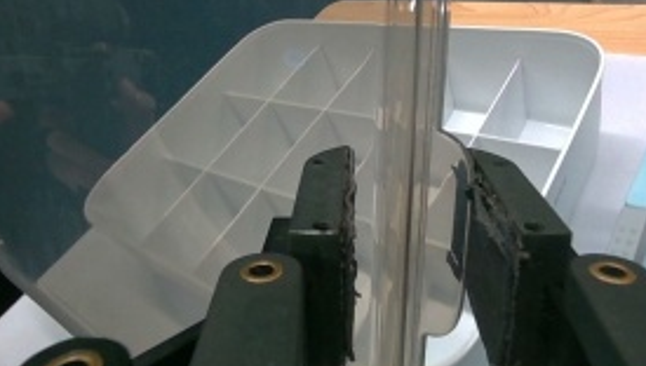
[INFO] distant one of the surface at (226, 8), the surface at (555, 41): the surface at (555, 41)
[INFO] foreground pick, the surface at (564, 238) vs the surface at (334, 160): the surface at (564, 238)
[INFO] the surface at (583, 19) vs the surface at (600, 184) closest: the surface at (600, 184)
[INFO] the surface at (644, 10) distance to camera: 42.6 centimetres
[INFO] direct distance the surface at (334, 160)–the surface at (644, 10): 45.8 centimetres
